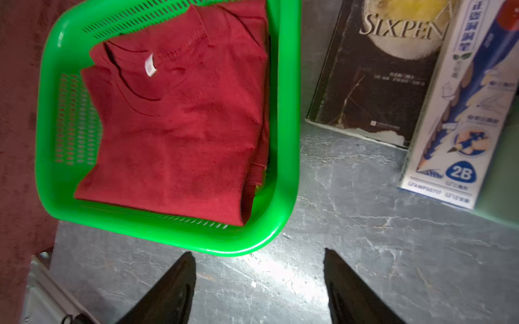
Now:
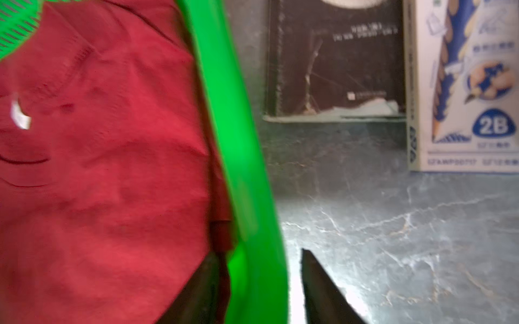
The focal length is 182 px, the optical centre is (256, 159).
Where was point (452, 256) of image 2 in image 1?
[411, 254]
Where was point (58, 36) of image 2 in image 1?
[187, 32]
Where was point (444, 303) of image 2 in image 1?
[395, 282]
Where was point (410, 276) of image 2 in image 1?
[377, 258]
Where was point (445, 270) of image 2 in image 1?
[403, 262]
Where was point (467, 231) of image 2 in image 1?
[428, 242]
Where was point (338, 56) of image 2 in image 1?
[373, 90]
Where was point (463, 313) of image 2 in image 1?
[405, 292]
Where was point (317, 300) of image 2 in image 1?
on the gripper
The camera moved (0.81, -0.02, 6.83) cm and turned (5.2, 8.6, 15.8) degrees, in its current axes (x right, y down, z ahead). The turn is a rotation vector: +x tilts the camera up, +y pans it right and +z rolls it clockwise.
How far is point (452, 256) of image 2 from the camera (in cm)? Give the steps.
Same point in image 1: (411, 254)
Lens distortion: small, but non-square pixels can throw off triangulation
Estimated depth ≈ 13.1 cm
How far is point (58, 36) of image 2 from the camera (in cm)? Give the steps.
Same point in image 1: (187, 32)
Lens distortion: small, but non-square pixels can throw off triangulation
Estimated depth ≈ 14.3 cm
